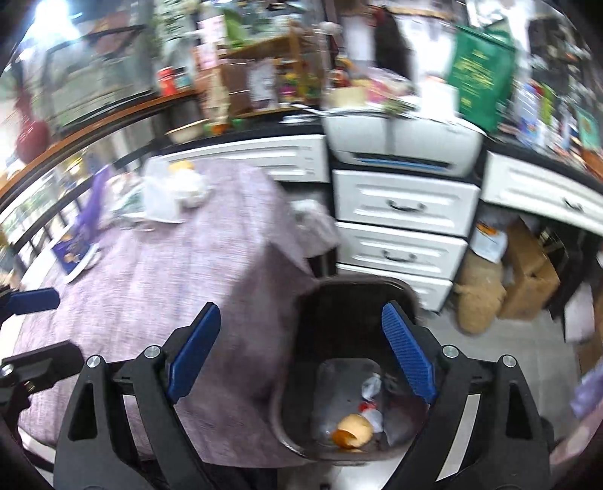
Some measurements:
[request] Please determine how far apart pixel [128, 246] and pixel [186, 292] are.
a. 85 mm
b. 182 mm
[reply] b.
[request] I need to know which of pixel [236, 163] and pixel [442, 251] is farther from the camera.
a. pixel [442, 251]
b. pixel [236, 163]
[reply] a.
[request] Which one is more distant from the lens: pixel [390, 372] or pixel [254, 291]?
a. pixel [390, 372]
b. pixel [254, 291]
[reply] a.
